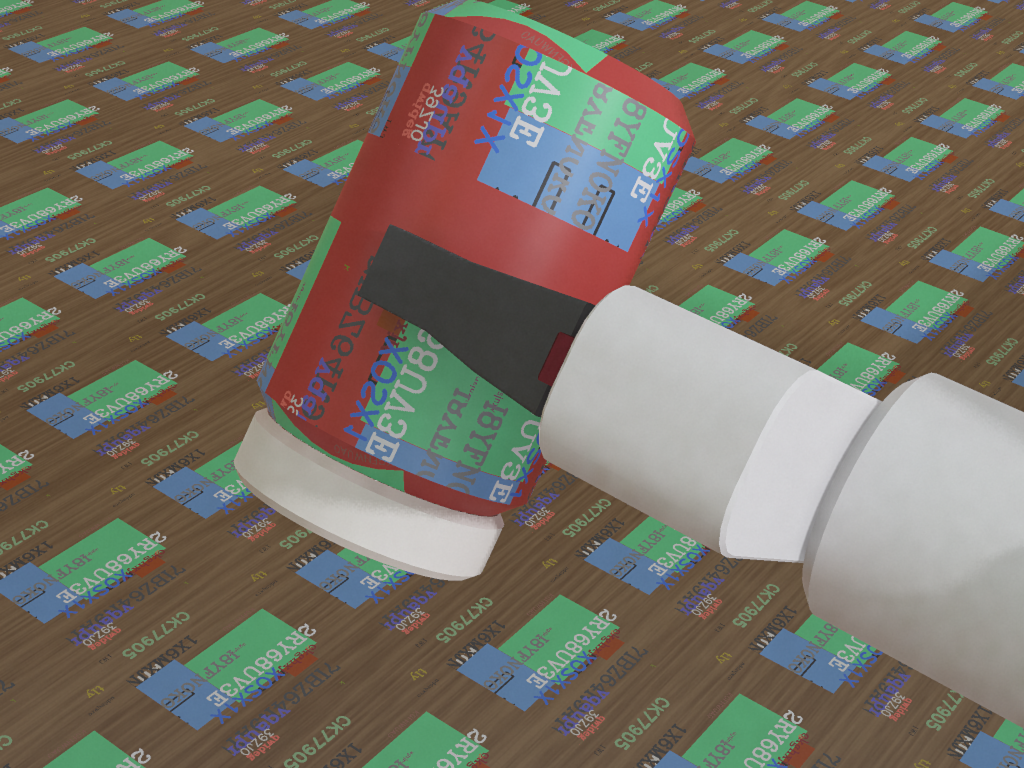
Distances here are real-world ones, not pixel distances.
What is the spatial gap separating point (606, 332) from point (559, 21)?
2313 mm

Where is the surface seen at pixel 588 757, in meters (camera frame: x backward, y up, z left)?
(-1.228, -0.292, -0.060)

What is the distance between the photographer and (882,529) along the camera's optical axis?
0.266m

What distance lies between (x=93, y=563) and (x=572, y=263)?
45.21 inches

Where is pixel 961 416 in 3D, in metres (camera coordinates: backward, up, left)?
(-0.272, -0.006, -0.078)

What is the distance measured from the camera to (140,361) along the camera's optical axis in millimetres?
1639

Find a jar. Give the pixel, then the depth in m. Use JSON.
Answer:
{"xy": [487, 187], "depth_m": 0.303}

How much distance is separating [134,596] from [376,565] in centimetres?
21.1

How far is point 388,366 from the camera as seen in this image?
307mm

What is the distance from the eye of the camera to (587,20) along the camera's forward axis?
2499mm

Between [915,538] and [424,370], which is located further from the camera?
[424,370]

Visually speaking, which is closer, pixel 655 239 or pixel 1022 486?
pixel 1022 486

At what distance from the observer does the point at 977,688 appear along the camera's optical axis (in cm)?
26.8

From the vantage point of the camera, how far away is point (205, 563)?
1387 mm

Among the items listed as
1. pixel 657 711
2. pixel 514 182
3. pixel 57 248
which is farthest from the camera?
pixel 57 248

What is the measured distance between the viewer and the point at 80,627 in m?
1.312

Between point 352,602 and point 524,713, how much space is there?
0.192m

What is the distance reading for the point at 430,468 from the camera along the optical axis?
310 millimetres
